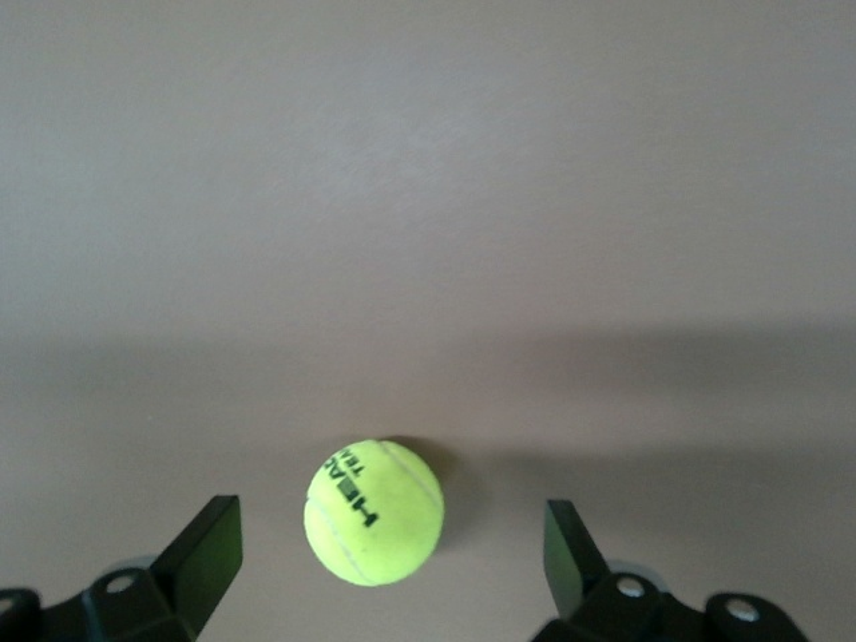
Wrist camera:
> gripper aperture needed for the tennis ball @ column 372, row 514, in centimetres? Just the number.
6.9
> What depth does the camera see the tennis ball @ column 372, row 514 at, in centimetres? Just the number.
23.9
